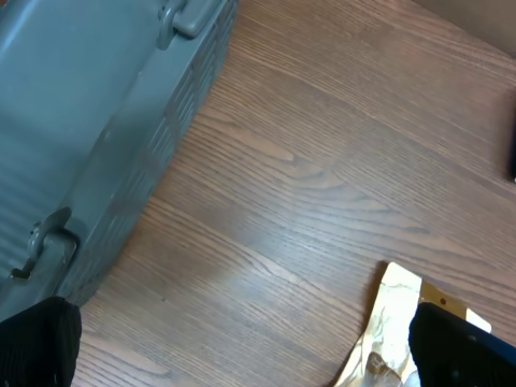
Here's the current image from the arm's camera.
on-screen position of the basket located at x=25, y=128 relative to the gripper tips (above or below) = above
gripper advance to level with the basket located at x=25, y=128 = 31.5 centimetres
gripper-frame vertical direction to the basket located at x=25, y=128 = down
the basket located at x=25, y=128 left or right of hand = left
